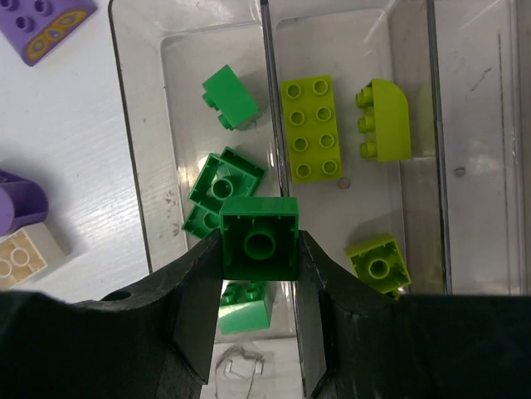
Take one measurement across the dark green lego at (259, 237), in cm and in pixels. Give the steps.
True size ≈ 3.8 cm
Endpoints: (259, 197), (259, 279)
Size in pixels = 279 − 197 = 82 px
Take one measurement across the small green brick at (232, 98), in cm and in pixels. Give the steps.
True size ≈ 2.1 cm
Endpoints: (217, 110), (245, 89)
Size in pixels = √((245 − 217)² + (110 − 89)²) = 35 px
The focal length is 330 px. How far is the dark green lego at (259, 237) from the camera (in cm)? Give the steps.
Depth = focal length × true size ÷ size in pixels = 330 × 3.8 ÷ 82 = 15.3 cm
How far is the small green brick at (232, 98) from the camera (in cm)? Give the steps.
Depth = focal length × true size ÷ size in pixels = 330 × 2.1 ÷ 35 = 19.8 cm
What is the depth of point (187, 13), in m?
0.217
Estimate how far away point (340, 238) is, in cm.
22.9
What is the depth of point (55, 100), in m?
0.229
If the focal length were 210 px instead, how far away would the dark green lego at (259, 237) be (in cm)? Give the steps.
Depth = focal length × true size ÷ size in pixels = 210 × 3.8 ÷ 82 = 9.7 cm
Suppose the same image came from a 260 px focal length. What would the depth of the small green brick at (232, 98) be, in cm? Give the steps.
Depth = focal length × true size ÷ size in pixels = 260 × 2.1 ÷ 35 = 15.6 cm
